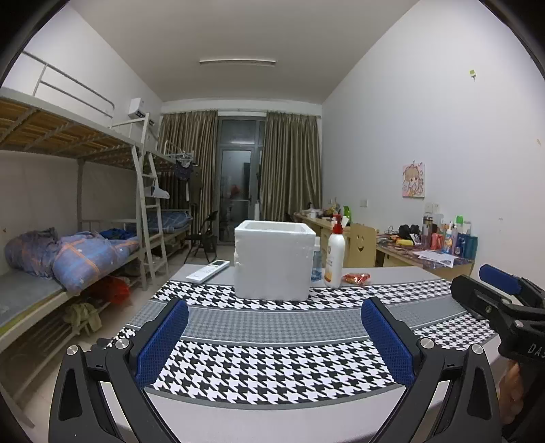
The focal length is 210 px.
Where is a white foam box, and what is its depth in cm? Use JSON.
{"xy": [273, 253], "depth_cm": 44.4}
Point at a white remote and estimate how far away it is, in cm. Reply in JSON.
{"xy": [211, 270], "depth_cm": 58.2}
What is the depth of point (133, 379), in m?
0.046
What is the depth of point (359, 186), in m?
2.531
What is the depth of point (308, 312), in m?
0.416
